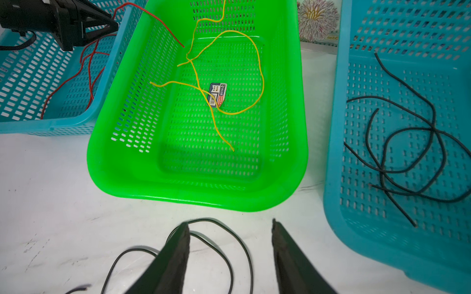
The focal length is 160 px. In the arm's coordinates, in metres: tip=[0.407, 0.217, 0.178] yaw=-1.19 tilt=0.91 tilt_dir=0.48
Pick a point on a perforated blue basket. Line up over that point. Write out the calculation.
Perforated blue basket: pixel (417, 33)
Going straight down, the gripper lands at: (243, 228)
Error right in the image ≈ 0.299 m
Error up in the image ≈ 0.276 m
Image right, in the arm's axes = (cos(yaw), sin(yaw)) = (cos(-1.19), sin(-1.19)) = (0.372, -0.928)
Image up, in the arm's axes = (-sin(yaw), cos(yaw)) = (0.928, 0.372)
Move = error right × image right + error up × image up = 0.299 × (0.372, -0.928) + 0.276 × (0.928, 0.372) = (0.367, -0.175) m
New position = tip + move = (0.407, 0.217) + (0.367, -0.175) = (0.774, 0.042) m
Length of the move = √(0.367² + (-0.175)²) = 0.407 m
Lined up to begin with (within 0.02 m)? 0.407 ≥ 0.02, so no
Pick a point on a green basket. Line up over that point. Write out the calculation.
Green basket: pixel (159, 154)
Going straight down, the gripper lands at: (243, 228)
Error right in the image ≈ -0.145 m
Error up in the image ≈ 0.106 m
Image right, in the arm's axes = (cos(yaw), sin(yaw)) = (cos(-1.19), sin(-1.19)) = (0.372, -0.928)
Image up, in the arm's axes = (-sin(yaw), cos(yaw)) = (0.928, 0.372)
Move = error right × image right + error up × image up = -0.145 × (0.372, -0.928) + 0.106 × (0.928, 0.372) = (0.044, 0.174) m
New position = tip + move = (0.407, 0.217) + (0.044, 0.174) = (0.451, 0.391) m
Length of the move = √(0.044² + 0.174²) = 0.179 m
Lined up to begin with (within 0.02 m)? 0.179 ≥ 0.02, so no
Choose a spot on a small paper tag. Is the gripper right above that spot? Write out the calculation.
Small paper tag: pixel (218, 88)
Going straight down, the gripper lands at: (243, 228)
Error right in the image ≈ -0.043 m
Error up in the image ≈ 0.231 m
Image right, in the arm's axes = (cos(yaw), sin(yaw)) = (cos(-1.19), sin(-1.19)) = (0.372, -0.928)
Image up, in the arm's axes = (-sin(yaw), cos(yaw)) = (0.928, 0.372)
Move = error right × image right + error up × image up = -0.043 × (0.372, -0.928) + 0.231 × (0.928, 0.372) = (0.198, 0.126) m
New position = tip + move = (0.407, 0.217) + (0.198, 0.126) = (0.605, 0.343) m
Length of the move = √(0.198² + 0.126²) = 0.235 m
Lined up (within 0.02 m)? 0.235 ≥ 0.02, so no
